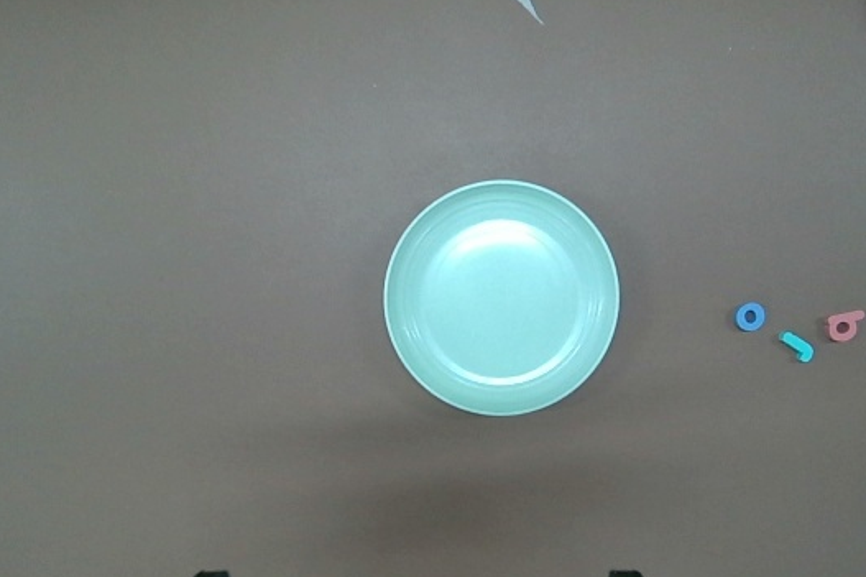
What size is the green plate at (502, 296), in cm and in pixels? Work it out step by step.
Real size ≈ 19.7 cm
Edges: (502, 181), (502, 415)
Size in pixels = 415 - 181 = 234 px
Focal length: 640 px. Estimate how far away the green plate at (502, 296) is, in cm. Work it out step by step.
Distance from the camera = focal length · real size / size in pixels = 640 · 19.7 / 234 = 53.9 cm
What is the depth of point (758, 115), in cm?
53.9
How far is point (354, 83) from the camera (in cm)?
53.7
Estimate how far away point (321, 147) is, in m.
0.544
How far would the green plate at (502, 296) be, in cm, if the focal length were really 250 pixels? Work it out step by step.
Distance from the camera = focal length · real size / size in pixels = 250 · 19.7 / 234 = 21.0 cm
